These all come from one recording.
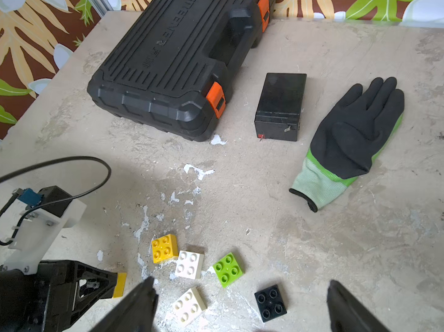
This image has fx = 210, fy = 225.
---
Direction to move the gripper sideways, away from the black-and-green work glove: left.
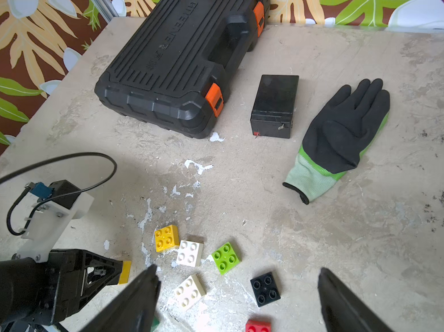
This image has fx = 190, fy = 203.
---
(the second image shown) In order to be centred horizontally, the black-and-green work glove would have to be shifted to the left.
